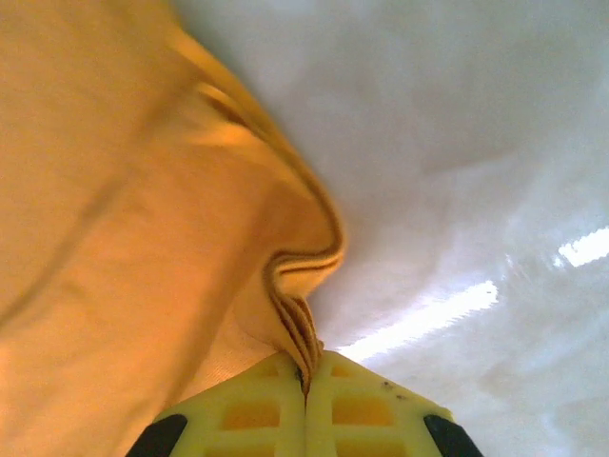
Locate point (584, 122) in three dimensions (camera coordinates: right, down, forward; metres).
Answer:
(0.062, -0.025, 0.083)

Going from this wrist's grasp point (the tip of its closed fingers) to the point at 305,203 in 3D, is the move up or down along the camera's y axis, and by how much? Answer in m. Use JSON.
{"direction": "up", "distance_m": 0.044}

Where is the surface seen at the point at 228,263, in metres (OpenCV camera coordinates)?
(-0.024, 0.010, 0.118)

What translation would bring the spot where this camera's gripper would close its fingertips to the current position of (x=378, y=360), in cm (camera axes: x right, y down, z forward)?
(2.4, 0.7, 3.0)

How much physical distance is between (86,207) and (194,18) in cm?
7.0

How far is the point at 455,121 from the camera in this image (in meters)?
0.089

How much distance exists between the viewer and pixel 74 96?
0.112 metres

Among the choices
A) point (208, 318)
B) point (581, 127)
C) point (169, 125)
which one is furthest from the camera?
point (208, 318)

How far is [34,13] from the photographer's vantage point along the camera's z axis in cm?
10.3

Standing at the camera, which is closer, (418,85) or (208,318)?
(418,85)

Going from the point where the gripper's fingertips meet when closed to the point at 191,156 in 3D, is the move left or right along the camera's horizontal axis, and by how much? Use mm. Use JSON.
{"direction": "left", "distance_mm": 33}

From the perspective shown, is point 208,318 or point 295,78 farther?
point 208,318

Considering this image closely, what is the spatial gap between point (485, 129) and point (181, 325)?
11.3cm

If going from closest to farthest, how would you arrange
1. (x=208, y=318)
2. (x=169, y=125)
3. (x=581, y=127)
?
1. (x=581, y=127)
2. (x=169, y=125)
3. (x=208, y=318)

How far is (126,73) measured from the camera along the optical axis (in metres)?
0.106

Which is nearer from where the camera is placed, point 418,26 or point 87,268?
point 418,26

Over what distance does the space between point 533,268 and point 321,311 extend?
0.062 m

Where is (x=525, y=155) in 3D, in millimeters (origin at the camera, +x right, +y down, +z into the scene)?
(53, -18, 88)

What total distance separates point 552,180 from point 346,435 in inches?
2.97

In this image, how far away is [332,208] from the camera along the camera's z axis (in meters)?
0.103

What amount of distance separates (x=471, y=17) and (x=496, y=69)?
12 millimetres

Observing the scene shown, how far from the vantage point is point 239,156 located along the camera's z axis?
0.106 meters

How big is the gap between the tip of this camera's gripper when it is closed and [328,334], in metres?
0.031

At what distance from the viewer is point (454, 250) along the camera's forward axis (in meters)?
0.102

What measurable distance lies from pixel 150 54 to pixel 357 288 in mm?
89

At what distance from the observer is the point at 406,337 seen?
0.117 m

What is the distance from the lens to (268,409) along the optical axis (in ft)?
0.230
